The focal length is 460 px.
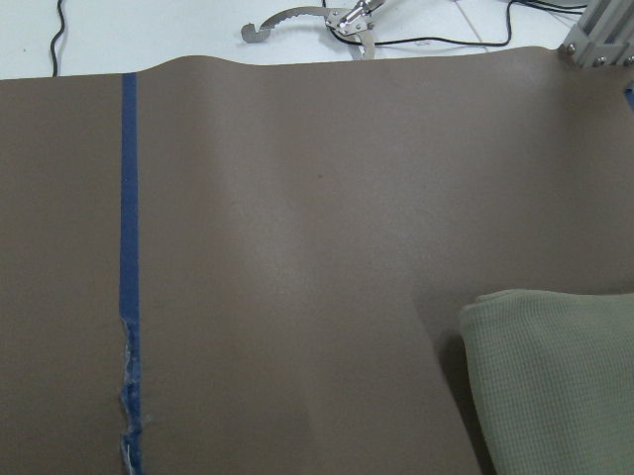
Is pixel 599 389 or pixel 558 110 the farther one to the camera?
pixel 558 110

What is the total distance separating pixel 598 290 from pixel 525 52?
0.754 feet

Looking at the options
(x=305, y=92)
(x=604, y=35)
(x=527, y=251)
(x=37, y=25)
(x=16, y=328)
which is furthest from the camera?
(x=37, y=25)

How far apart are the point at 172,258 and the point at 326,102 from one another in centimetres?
16.7

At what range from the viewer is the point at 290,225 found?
0.934 feet

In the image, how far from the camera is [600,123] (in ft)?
1.19

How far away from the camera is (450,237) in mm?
291

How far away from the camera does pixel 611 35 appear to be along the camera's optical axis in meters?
0.37

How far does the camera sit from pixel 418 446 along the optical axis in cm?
22.3

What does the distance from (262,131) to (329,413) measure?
0.637ft

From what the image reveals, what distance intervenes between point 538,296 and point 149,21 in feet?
1.73

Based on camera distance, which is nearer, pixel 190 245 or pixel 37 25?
pixel 190 245

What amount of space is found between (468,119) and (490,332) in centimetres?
17.7

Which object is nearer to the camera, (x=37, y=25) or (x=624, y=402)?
(x=624, y=402)

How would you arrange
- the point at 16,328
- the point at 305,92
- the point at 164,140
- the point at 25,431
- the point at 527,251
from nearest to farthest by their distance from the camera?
the point at 25,431 < the point at 16,328 < the point at 527,251 < the point at 164,140 < the point at 305,92

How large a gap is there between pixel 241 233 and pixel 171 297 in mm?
55

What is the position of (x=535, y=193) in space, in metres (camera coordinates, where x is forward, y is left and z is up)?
(0.318, -0.150, 0.032)

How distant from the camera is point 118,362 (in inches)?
9.09

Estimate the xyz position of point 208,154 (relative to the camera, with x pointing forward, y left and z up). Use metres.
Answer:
(0.308, 0.073, 0.057)

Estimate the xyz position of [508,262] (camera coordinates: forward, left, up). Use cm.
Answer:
(28.5, -11.8, -1.4)

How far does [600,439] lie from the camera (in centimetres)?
22.9

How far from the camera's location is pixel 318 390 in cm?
23.3

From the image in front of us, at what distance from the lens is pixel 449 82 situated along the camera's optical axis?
0.37m
